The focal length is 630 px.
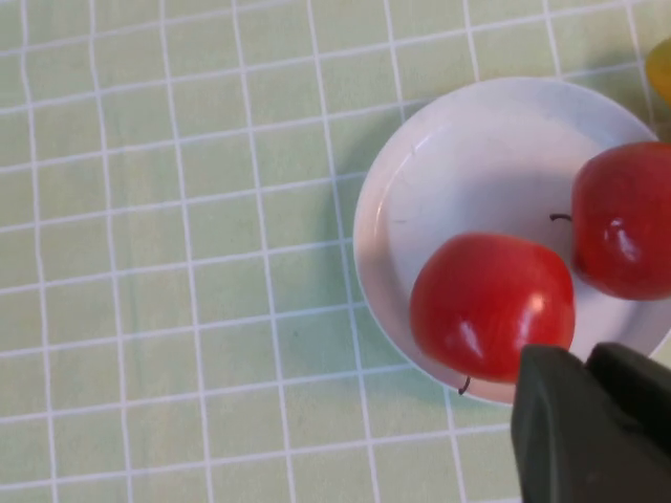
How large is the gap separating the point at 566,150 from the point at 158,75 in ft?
0.861

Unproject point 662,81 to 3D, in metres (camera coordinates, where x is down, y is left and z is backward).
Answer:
(-0.103, -0.183, -0.356)

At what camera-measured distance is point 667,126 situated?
379 mm

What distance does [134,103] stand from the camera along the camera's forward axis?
42.0 centimetres

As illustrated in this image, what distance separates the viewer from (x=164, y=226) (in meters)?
0.407

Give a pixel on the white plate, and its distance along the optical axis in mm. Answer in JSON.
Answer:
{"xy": [419, 179], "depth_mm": 388}

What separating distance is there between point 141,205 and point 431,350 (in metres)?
0.210

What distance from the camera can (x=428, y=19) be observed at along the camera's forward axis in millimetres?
405

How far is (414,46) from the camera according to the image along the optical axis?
404 mm

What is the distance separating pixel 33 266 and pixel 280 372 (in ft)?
0.576

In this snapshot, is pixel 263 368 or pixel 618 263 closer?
pixel 618 263

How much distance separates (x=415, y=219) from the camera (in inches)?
15.19

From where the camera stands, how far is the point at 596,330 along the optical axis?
0.366 metres

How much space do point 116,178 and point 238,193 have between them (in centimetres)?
8.1

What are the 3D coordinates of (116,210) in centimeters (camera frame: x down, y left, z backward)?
(-3.6, 13.8, -41.2)

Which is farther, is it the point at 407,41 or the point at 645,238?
the point at 407,41

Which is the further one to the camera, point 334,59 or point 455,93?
point 334,59

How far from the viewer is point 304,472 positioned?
0.375 m
